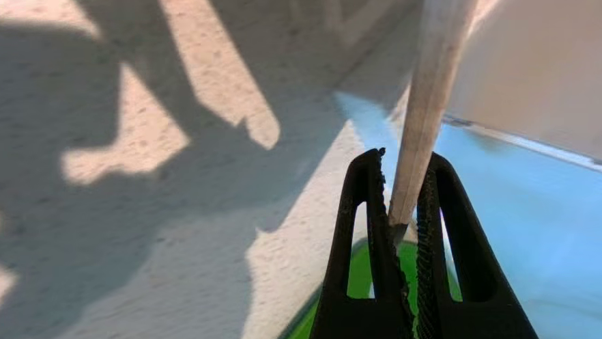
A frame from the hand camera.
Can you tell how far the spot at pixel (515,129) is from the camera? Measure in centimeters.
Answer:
21.2 centimeters
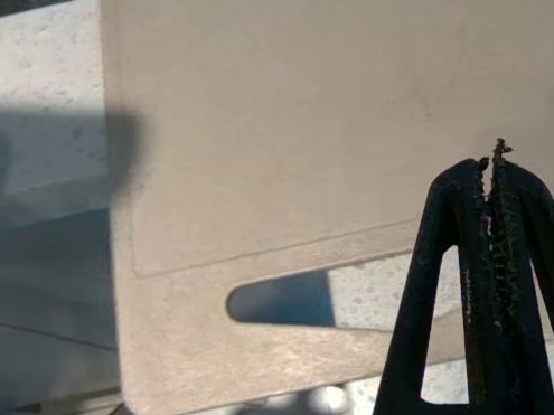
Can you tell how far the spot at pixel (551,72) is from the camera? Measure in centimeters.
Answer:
30.1 centimeters
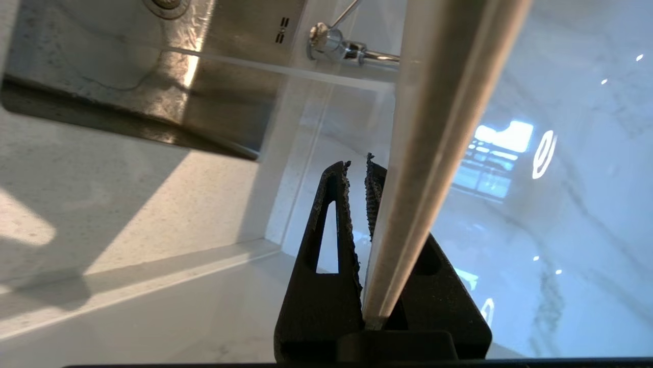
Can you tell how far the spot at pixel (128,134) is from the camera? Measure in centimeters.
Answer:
34.1 centimeters
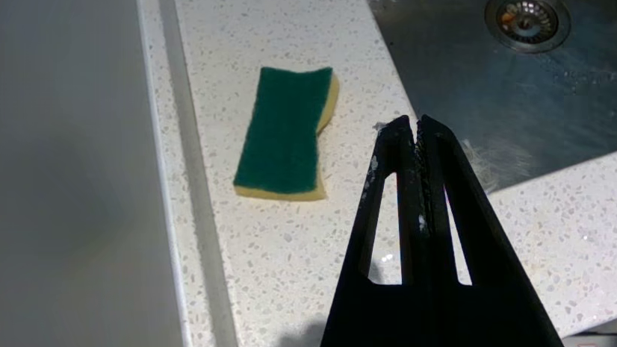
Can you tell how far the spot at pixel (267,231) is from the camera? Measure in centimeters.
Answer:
33.7 centimeters
